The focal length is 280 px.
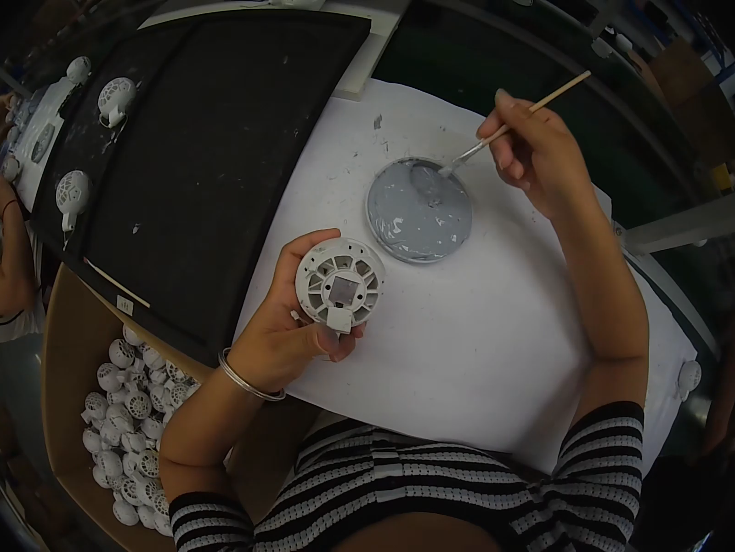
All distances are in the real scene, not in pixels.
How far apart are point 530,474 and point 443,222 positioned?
35.4cm

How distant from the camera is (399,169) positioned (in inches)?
9.96

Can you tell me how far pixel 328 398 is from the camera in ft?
0.799

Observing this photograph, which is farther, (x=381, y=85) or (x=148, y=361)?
(x=148, y=361)

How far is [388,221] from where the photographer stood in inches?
9.66

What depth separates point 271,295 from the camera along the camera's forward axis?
19.0 centimetres

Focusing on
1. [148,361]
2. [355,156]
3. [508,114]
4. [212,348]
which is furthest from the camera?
[148,361]

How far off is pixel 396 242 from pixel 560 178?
0.146 metres

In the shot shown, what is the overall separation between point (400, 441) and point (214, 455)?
215mm

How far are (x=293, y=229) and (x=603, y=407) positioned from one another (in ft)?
1.114

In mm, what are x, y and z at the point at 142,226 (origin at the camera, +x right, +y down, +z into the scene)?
(-248, -55, 235)

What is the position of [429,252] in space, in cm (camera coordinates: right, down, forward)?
(5.5, -2.1, 24.7)

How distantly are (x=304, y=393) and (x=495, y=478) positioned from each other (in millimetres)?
189

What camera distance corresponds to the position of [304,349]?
183mm

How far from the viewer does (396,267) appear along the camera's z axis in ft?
0.851

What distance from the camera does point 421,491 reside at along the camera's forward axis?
0.180 m

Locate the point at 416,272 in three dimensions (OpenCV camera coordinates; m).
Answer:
(0.046, -0.004, 0.260)

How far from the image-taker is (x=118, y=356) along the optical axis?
401 mm

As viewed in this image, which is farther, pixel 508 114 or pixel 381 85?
pixel 381 85

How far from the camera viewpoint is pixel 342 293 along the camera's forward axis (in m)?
0.180

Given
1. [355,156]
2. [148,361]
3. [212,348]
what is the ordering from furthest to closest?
[148,361]
[355,156]
[212,348]

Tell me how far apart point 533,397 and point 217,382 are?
31.4cm
